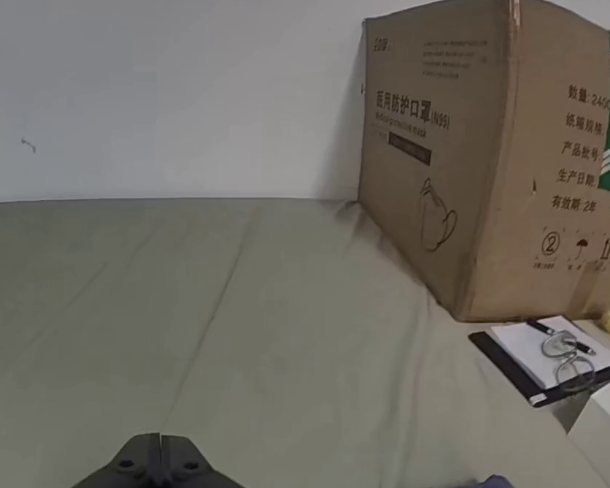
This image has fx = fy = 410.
The estimated depth of the bed near column 63, row 310 from the camera is 53.2 centimetres.
Of the two, the surface at column 331, row 277 and the surface at column 10, row 216, the one nearest the camera is the surface at column 331, row 277.
Between the surface at column 168, row 239 and the surface at column 157, row 139, the one lying at greater depth is the surface at column 157, row 139.
When the surface at column 76, row 34 and the surface at column 435, row 112 are compared by camera distance, the farther is the surface at column 76, row 34.
Straight-line distance, the bed near column 63, row 310 to the surface at column 194, row 3: 81.5 centimetres.
The image puts the surface at column 194, row 3 at a depth of 91.8 centimetres.
As the crow flies, the surface at column 76, row 34 to the surface at column 331, row 277 is 86.3 centimetres.
Measured point to point, the surface at column 157, row 139 and the surface at column 168, row 239 are 36.5 centimetres apart.
